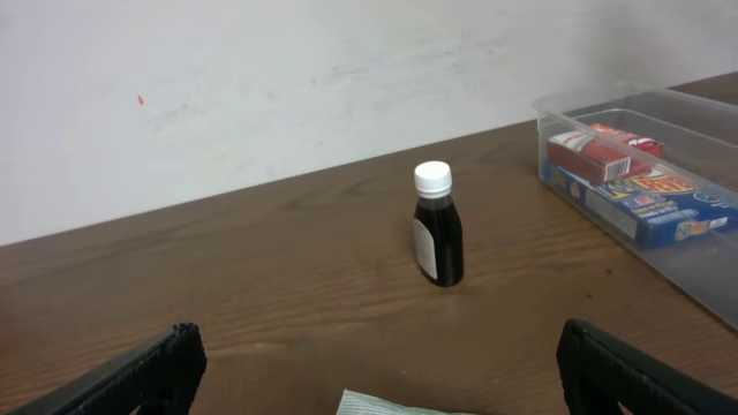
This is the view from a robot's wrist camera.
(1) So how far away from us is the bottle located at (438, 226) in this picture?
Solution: Approx. 0.313 m.
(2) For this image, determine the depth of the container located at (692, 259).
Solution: Approx. 0.280 m.
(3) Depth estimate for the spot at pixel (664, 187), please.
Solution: Approx. 0.310 m.
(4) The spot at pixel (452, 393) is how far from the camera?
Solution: Approx. 0.257 m.
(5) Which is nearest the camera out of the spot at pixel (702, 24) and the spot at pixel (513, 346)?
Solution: The spot at pixel (513, 346).
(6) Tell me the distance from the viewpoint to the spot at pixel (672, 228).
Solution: Approx. 0.294 m.
